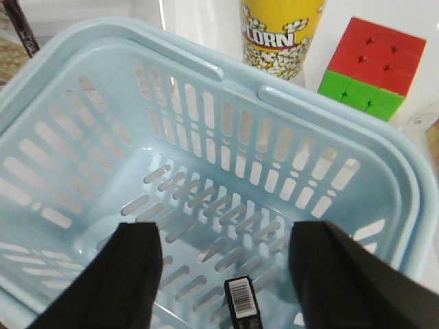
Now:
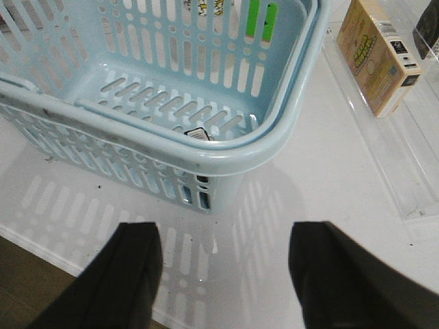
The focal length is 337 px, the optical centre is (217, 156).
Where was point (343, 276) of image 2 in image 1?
on the gripper
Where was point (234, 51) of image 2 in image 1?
[297, 178]
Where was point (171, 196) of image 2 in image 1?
out of view
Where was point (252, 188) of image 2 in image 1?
out of view
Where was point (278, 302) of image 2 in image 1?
out of view
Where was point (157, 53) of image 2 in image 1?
[207, 151]
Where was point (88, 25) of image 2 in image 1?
[134, 117]
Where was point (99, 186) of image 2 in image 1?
hidden
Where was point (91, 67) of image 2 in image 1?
[135, 151]
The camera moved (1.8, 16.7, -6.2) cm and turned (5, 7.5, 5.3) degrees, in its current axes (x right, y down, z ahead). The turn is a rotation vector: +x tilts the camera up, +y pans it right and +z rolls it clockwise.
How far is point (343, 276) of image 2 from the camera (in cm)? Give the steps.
Same point in image 1: it moves with the camera, so can't triangulate
Depth ≈ 8.1 cm
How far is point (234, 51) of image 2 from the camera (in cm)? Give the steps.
Same point in image 1: (297, 178)
Lens distortion: small
Corrected for the turn = (297, 178) rotated by (-5, -7.5, -5.3) degrees = (255, 202)
Parallax in y = 202 − 51 = 151 px
Pixels from centre = 202 − 156 = 46 px
Depth = (focal length × move down − pixels from centre × move ahead) / parallax = (337 × 16.7 − 46 × (-6.2)) / 151 = (5627.9 − (-285.2)) / 151 = 5913.1 / 151 = 39.2 cm
